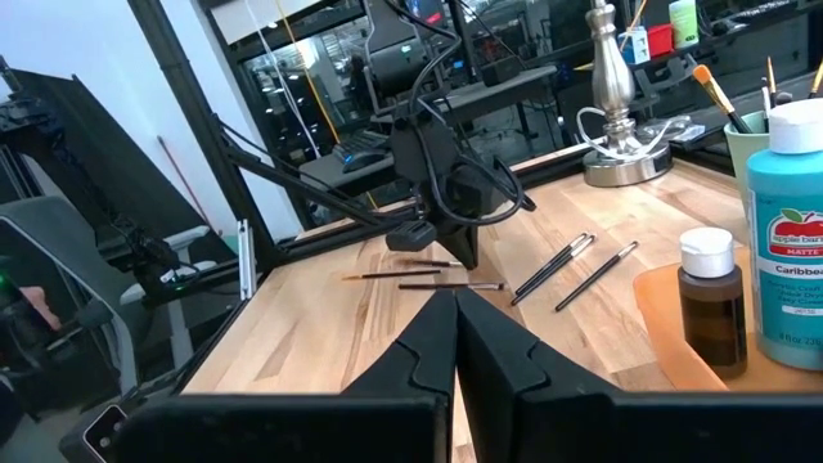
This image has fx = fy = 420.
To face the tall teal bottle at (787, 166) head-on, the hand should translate 18.4cm to the right and 1.1cm up.
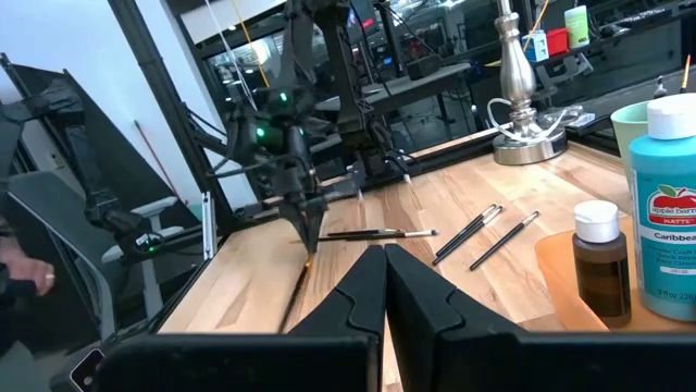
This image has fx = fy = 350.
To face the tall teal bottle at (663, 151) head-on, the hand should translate 18.5cm to the right and 0.4cm up.
